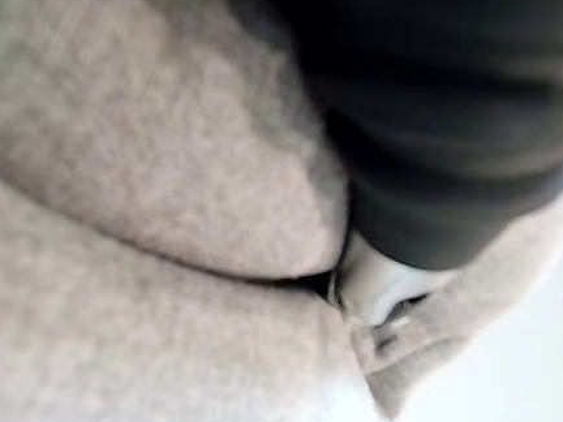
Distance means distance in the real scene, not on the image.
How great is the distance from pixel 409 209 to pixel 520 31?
0.028m

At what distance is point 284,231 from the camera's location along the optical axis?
0.225 ft

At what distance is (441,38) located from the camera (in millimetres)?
52

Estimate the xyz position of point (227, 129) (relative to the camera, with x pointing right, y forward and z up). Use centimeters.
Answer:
(-0.8, 6.3, 1.3)

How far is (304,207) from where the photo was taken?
69 millimetres

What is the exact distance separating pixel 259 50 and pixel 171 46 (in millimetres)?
13

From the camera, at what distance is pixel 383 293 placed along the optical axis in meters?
0.082

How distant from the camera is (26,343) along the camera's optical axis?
5.0 cm

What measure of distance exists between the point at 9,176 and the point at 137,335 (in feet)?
0.094

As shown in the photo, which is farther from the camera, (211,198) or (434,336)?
(434,336)

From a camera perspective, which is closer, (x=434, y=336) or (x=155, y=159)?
(x=155, y=159)

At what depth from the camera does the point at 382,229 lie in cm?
7.1

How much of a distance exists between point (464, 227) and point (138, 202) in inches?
2.10

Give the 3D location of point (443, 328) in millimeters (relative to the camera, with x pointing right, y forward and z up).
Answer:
(39, 98, -29)

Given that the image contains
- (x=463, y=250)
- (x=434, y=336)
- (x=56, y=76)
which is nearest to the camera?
(x=56, y=76)

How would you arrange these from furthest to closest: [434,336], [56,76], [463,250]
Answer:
[434,336] > [463,250] > [56,76]

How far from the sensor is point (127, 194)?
0.060m

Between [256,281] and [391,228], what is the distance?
0.026 meters

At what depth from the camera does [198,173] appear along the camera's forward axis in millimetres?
63

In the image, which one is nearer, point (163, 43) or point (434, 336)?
point (163, 43)

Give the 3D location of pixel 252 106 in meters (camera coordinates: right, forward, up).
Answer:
(-0.005, 0.063, 0.016)

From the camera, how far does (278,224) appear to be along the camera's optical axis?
6.8cm

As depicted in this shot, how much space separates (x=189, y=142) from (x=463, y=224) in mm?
47
